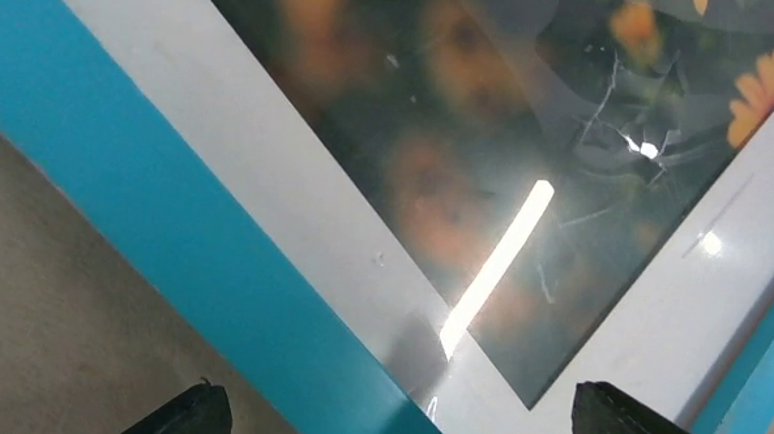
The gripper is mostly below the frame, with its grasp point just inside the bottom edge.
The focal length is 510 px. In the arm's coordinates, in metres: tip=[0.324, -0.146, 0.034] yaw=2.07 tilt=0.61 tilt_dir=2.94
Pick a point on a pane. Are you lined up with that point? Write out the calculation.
Pane: at (471, 63)
Spot straight below the gripper: (390, 407)
Offset right in the picture ≈ 0.030 m
Offset up in the picture ≈ 0.077 m
Picture right, in the arm's axes = (cos(yaw), sin(yaw)) = (cos(2.07), sin(2.07)) = (-0.479, 0.878)
Picture up, in the arm's axes = (-sin(yaw), cos(yaw)) = (-0.878, -0.479)
Move = offset right × picture right + offset up × picture up = 0.030 × (-0.479, 0.878) + 0.077 × (-0.878, -0.479) = (-0.082, -0.011) m
New position = tip + move = (0.324, -0.146) + (-0.082, -0.011) = (0.242, -0.157) m
Length of the move = √((-0.082)² + (-0.011)²) = 0.083 m
Lined up (within 0.02 m)? 0.083 ≥ 0.02, so no
